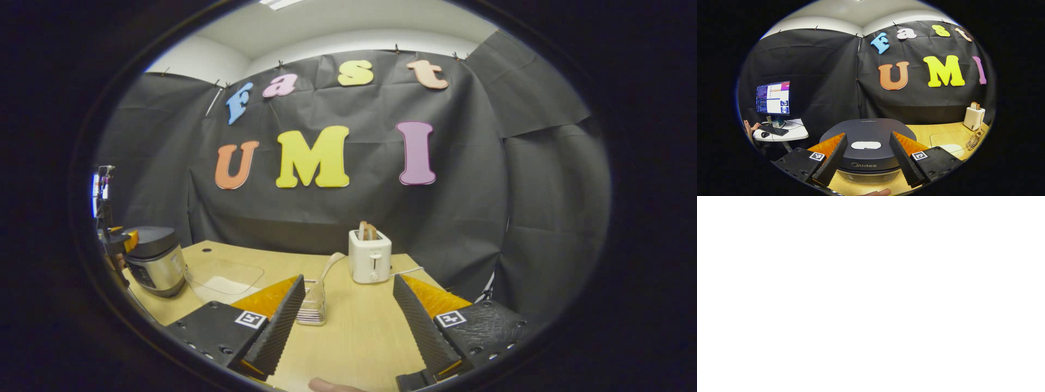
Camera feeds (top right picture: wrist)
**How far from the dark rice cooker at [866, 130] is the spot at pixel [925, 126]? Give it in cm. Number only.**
57.2

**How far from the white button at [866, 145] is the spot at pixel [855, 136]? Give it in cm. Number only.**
4.3

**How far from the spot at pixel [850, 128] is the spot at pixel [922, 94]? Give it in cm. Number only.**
58.9

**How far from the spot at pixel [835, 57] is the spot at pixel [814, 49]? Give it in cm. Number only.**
28.2

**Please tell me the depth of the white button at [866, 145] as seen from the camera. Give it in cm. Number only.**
13.0

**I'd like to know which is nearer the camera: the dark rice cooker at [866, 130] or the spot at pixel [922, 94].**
dark rice cooker at [866, 130]

